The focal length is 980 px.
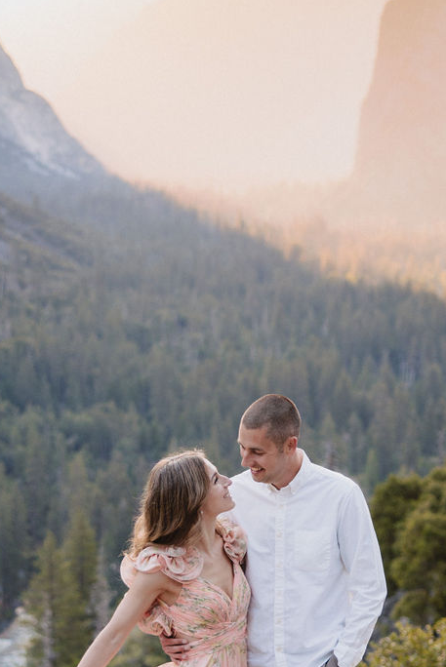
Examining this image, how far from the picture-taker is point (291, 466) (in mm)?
4431

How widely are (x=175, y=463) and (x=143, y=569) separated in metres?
0.48

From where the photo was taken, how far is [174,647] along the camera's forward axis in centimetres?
432

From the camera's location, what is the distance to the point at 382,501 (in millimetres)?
32831

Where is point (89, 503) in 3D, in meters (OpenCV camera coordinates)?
(-10.35, 13.26, 74.79)

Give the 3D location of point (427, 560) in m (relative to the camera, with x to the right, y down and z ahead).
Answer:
(5.66, 6.29, 26.56)

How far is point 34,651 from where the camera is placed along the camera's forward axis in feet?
150

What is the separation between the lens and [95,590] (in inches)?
2021

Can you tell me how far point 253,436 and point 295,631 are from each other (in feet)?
2.97

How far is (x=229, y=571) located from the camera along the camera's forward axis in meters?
4.39

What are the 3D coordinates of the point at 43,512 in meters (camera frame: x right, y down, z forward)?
(-14.55, 14.58, 78.17)

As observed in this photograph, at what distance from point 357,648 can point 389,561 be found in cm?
2783

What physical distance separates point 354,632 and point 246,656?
0.52m

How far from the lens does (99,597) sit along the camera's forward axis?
5239cm

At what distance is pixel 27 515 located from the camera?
2989 inches

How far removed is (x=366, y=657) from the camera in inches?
700

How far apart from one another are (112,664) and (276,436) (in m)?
41.0

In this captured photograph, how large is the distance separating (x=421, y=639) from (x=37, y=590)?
3829 cm
